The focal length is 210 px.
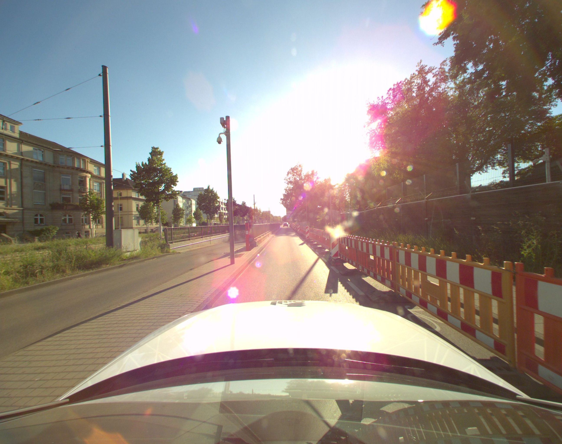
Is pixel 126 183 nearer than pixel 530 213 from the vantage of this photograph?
No

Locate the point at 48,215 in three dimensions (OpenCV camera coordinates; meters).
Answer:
(-41.96, -0.91, 37.24)

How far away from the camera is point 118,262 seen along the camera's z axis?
8664 mm

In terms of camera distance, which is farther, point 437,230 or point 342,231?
point 342,231

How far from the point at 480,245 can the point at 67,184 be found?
2284 inches

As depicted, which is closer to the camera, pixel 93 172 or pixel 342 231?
pixel 342 231

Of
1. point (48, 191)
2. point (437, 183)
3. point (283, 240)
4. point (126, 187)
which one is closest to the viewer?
point (283, 240)

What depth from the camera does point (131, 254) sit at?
33.2 ft

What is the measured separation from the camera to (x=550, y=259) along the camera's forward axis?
16.3 ft

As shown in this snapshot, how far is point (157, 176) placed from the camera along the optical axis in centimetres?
1413

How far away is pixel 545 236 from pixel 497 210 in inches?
55.7

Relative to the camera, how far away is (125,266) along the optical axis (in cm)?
845

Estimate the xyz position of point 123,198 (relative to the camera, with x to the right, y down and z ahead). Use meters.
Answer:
(-43.79, -5.92, 57.09)

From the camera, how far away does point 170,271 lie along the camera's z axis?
733cm

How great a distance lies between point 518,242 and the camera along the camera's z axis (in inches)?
204

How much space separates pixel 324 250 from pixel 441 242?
17.6ft

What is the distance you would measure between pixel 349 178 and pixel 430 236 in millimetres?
44539

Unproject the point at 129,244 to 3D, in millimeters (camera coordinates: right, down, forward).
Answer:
(-7579, 1130, 10245)

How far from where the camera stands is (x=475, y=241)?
22.5ft

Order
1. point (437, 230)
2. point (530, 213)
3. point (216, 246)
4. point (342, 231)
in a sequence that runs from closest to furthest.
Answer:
point (530, 213)
point (437, 230)
point (216, 246)
point (342, 231)

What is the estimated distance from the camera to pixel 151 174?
14005 mm

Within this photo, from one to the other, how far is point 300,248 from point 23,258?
37.4 ft

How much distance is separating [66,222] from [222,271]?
2303 inches
